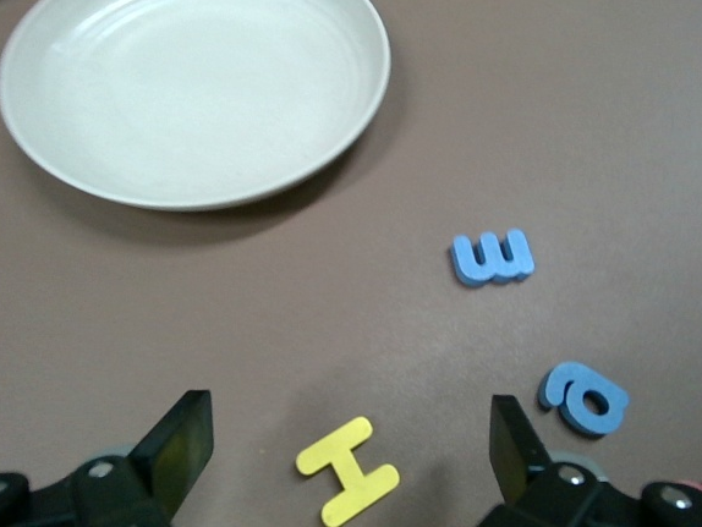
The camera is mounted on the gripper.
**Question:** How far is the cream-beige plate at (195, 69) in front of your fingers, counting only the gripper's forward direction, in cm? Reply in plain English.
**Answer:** The cream-beige plate at (195, 69) lies ahead of the gripper tips, along the gripper axis, by 12.8 cm.

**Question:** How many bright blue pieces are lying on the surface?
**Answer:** There are two bright blue pieces.

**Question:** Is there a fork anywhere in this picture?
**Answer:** No, there isn't one.

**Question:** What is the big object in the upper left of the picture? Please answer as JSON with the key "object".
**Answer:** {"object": "white plate"}

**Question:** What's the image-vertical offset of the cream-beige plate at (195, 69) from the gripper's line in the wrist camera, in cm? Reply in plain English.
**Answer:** The up/down offset of the cream-beige plate at (195, 69) from the tool axis, in the gripper's own frame, is 15.2 cm up.

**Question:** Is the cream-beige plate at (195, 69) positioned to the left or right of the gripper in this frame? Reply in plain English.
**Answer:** To center on the cream-beige plate at (195, 69), the arm must translate left.

